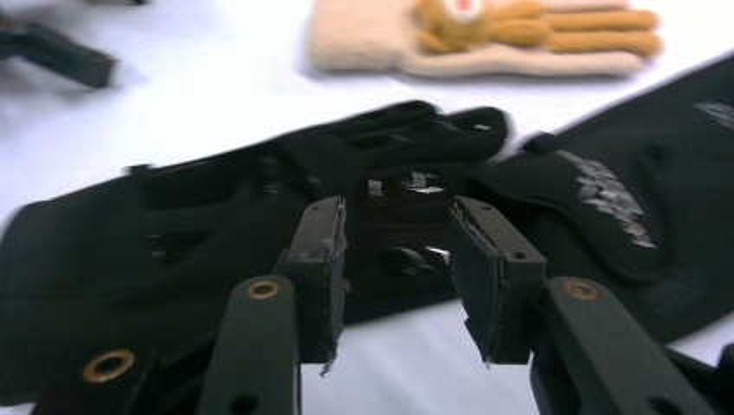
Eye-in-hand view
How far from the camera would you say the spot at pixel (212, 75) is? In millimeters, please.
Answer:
227 mm
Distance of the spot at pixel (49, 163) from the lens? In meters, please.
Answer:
0.195 m
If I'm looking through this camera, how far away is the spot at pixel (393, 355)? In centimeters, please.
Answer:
14.0 cm
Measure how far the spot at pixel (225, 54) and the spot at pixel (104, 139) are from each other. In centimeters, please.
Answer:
8.7 cm
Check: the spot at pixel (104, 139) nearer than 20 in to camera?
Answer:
yes
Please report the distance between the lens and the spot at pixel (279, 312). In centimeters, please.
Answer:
6.3 cm
